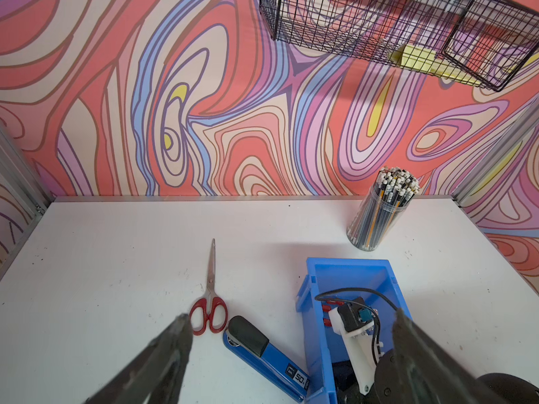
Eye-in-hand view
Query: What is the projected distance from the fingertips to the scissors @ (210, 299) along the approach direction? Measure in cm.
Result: 22.5 cm
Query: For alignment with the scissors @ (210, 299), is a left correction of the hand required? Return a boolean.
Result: true
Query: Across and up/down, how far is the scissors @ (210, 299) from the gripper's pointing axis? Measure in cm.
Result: left: 14.2 cm and down: 24.8 cm
